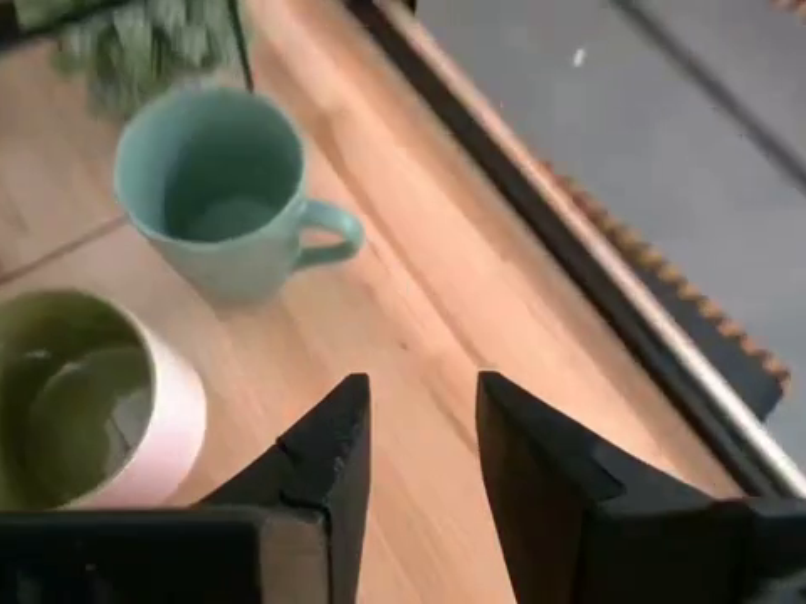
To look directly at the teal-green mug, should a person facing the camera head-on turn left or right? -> right
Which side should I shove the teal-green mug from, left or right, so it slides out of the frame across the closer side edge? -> right
